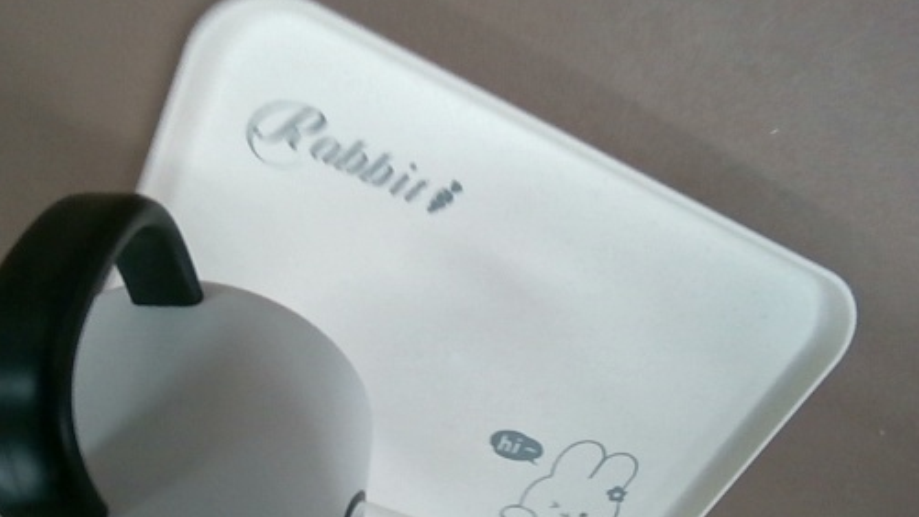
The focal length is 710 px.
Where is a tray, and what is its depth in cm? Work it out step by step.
Pixel: (582, 349)
Endpoints: (145, 168), (736, 477)
Apparent span = √((736 − 145)² + (477 − 168)²) = 667 px
Real span ≈ 31.0 cm
Depth = focal length × real span ÷ apparent span = 710 × 31.0 ÷ 667 = 33.0 cm
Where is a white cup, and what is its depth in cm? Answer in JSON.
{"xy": [206, 428], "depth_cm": 13.0}
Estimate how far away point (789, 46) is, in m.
0.269
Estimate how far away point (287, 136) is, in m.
0.278
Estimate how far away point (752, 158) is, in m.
0.288
